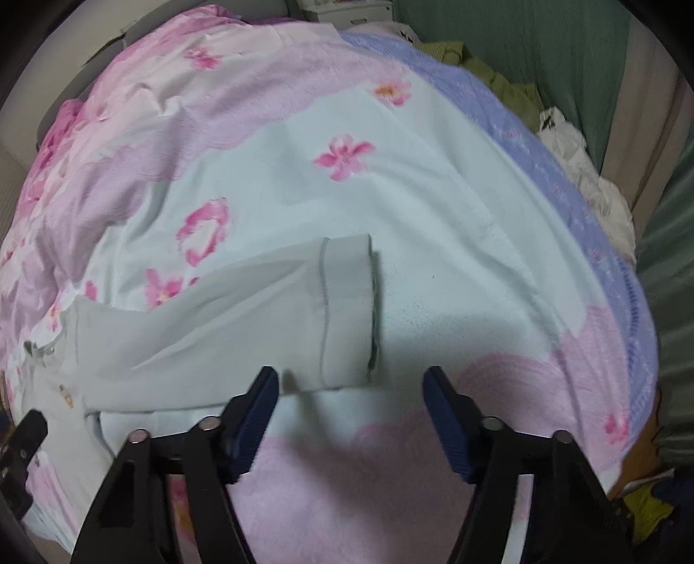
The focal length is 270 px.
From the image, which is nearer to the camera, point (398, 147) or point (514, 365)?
point (514, 365)

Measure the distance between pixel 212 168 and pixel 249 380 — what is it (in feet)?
0.658

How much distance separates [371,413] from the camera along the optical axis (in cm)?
14.1

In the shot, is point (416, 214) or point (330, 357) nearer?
point (330, 357)

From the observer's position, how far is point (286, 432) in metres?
0.149

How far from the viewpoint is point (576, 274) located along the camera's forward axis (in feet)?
0.464

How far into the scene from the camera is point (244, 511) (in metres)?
0.139

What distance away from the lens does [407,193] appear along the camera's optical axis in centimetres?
16.0

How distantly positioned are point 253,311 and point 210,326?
0.035 meters

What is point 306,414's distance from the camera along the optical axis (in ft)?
0.483

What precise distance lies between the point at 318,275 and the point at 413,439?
0.107m

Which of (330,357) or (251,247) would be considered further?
(251,247)

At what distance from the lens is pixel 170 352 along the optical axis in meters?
0.155

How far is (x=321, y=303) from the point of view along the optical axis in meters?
0.132

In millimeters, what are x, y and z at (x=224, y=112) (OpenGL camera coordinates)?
(-140, 207, -220)

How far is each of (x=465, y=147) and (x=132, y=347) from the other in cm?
30.6

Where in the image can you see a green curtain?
(520, 47)

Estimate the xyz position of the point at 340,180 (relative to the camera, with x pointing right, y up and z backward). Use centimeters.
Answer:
(-0.7, 8.5, -18.1)
